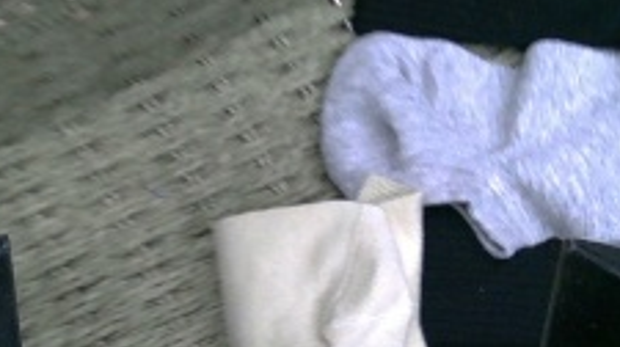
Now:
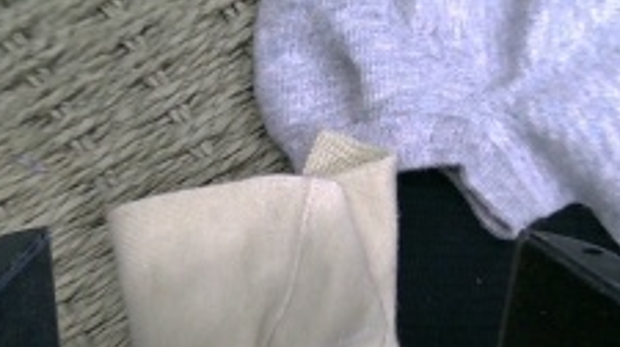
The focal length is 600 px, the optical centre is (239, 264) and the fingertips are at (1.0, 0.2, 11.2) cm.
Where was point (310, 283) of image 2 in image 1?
[361, 273]
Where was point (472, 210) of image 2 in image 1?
[476, 236]
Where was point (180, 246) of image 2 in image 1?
[268, 246]
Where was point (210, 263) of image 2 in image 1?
[289, 258]
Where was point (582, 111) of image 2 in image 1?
[556, 170]
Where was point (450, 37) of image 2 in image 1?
[462, 115]
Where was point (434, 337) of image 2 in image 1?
[447, 329]
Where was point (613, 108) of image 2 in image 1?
[577, 169]
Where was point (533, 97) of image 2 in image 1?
[521, 159]
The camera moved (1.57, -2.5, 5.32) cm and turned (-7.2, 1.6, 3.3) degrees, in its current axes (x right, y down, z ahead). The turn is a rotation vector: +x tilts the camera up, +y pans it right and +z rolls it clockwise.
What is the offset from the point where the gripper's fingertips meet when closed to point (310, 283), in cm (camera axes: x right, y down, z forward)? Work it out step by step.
Same point in image 1: (361, 273)
Lens distortion: small
With the camera's turn undone = (361, 273) rotated by (7.2, -1.6, -3.3) degrees = (343, 191)
Parallax in y = 191 − 283 = -92 px
Pixels from centre = 191 − 264 = -73 px
Depth = (focal length × move down − pixels from centre × move ahead) ÷ parallax = (600 × (-2.5) − (-73) × 5.32) ÷ (-92) = (-1500 − (-388.36)) ÷ (-92) = -1111.64 ÷ (-92) = 12.1 cm
Right of the camera = (x − centre x) × depth ÷ focal length = (310 − 239) × 12.1 ÷ 600 = 1.4 cm
Down from the camera = (y − centre y) × depth ÷ focal length = (283 − 264) × 12.1 ÷ 600 = 0.4 cm
Offset = (right, down, depth) − fingertips = (1.4, 0.4, 12.1) − (1.0, 0.2, 11.2) = (0.4, 0.2, 0.9) cm
Is that point where the fingertips would close? maybe
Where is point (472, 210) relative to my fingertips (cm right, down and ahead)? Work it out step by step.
Same point in image 1: (476, 236)
Lens distortion: small
With the camera's turn undone = (476, 236) rotated by (7.2, -1.6, -3.3) degrees = (456, 147)
Parallax in y = 147 − 210 = -63 px
Pixels from centre = 147 − 264 = -117 px
Depth = (focal length × move down − pixels from centre × move ahead) ÷ parallax = (600 × (-2.5) − (-117) × 5.32) ÷ (-63) = (-1500 − (-622.44)) ÷ (-63) = -877.56 ÷ (-63) = 13.9 cm
Right of the camera = (x − centre x) × depth ÷ focal length = (472 − 239) × 13.9 ÷ 600 = 5.4 cm
Down from the camera = (y − centre y) × depth ÷ focal length = (210 − 264) × 13.9 ÷ 600 = -1.3 cm
Offset = (right, down, depth) − fingertips = (5.4, -1.3, 13.9) − (1.0, 0.2, 11.2) = (4.4, -1.5, 2.7) cm
Is that point where the fingertips would close? no
